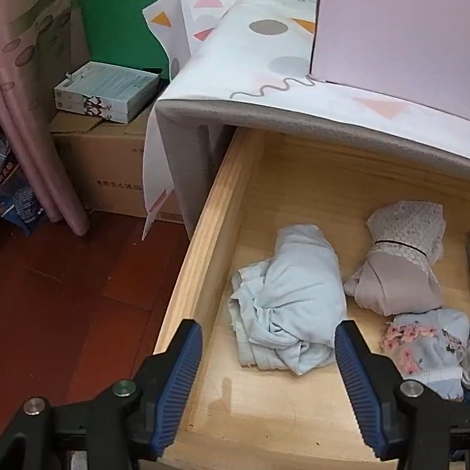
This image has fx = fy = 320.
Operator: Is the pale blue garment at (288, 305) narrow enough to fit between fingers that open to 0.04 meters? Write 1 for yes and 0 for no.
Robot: 0
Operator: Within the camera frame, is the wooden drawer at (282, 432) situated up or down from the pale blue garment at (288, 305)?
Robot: down
